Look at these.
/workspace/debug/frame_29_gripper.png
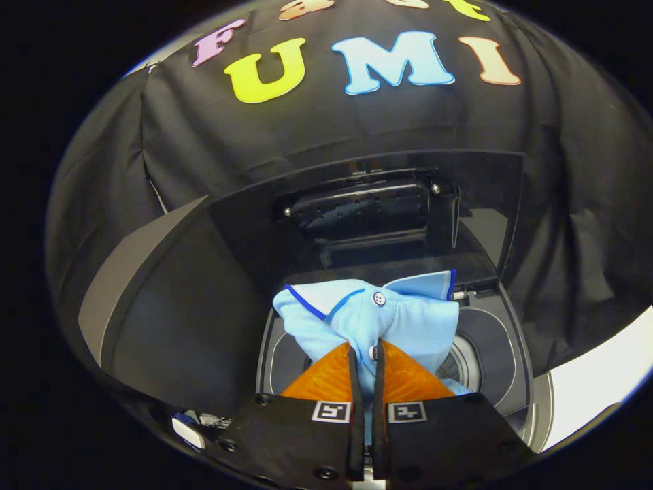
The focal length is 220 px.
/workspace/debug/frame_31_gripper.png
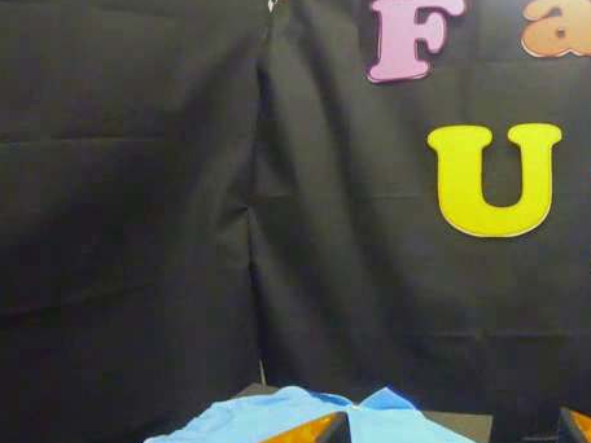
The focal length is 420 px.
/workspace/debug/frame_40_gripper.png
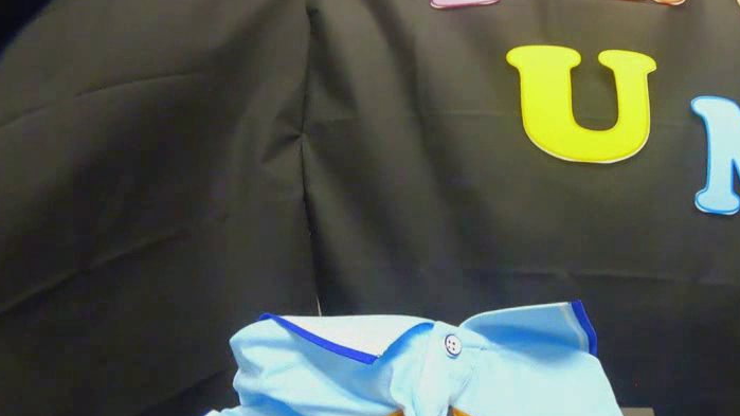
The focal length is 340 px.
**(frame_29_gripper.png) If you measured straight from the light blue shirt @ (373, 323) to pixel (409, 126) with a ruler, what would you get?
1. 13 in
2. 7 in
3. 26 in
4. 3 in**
3

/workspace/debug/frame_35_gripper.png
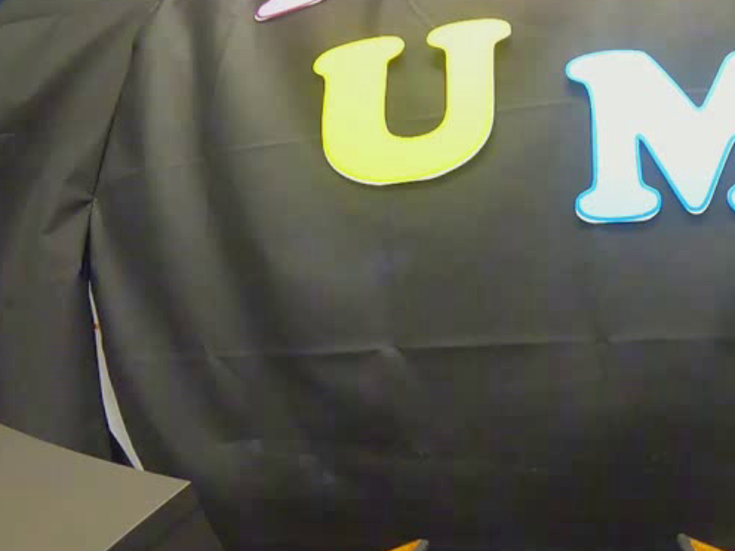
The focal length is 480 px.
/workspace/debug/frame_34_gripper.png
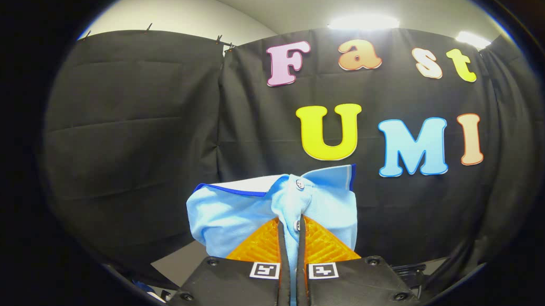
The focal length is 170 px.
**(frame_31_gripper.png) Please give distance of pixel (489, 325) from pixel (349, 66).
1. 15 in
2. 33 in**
2

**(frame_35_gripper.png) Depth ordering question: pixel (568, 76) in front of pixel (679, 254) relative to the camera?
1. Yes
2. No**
2

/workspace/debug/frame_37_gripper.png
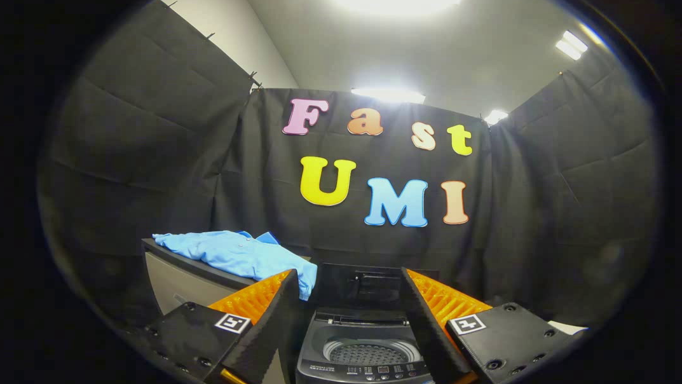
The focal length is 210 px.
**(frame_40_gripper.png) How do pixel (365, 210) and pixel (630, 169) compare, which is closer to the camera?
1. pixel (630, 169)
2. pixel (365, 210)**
1

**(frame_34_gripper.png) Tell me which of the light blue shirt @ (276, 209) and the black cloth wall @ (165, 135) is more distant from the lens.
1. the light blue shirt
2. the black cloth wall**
2

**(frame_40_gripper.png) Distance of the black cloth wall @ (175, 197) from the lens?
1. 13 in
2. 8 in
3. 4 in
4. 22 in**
4

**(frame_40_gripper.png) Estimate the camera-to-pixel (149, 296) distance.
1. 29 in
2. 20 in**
2

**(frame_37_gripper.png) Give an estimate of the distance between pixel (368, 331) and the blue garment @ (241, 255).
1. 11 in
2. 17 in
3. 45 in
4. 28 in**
2

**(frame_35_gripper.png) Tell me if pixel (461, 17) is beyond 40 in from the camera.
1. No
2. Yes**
1

